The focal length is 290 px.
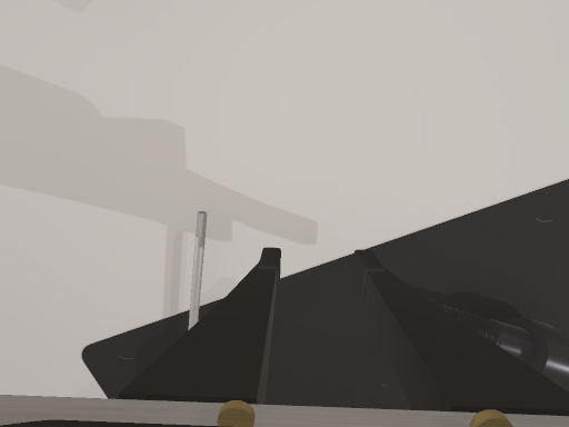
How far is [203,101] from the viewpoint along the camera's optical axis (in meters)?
0.116

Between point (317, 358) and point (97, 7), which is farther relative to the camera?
point (317, 358)

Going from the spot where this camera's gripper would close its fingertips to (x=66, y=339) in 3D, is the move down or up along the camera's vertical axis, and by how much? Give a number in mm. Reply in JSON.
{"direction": "down", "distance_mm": 45}

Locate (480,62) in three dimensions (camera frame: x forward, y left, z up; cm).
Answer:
(10.7, -7.2, 5.5)

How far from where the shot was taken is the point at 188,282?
0.448 ft

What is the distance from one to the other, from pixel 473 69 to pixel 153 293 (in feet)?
0.532

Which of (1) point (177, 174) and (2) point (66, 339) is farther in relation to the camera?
(2) point (66, 339)

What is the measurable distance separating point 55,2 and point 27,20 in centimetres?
1.3

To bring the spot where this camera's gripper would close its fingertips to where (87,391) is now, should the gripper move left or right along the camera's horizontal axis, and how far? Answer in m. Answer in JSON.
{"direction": "left", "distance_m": 0.117}

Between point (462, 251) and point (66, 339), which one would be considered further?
point (66, 339)

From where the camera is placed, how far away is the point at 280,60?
0.110m

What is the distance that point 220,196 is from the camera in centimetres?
12.5

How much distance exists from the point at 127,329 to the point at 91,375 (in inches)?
1.44

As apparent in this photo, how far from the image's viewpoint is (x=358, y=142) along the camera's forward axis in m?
0.117

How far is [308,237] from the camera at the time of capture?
128mm

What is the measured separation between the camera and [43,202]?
13.0 cm

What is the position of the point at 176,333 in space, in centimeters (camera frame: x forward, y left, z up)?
(14.3, 5.3, -5.8)

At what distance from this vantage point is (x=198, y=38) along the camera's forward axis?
11.0 cm

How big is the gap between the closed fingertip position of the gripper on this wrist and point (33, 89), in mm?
131

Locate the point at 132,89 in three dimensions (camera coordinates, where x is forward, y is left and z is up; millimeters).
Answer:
(116, 60, 49)

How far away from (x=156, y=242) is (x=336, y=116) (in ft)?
0.310

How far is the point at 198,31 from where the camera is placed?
109 millimetres

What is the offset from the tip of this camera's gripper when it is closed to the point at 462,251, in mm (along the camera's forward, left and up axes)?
(11, -63, 2)

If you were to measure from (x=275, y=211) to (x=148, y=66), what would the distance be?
0.075 meters

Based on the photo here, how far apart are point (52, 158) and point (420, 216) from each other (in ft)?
0.514
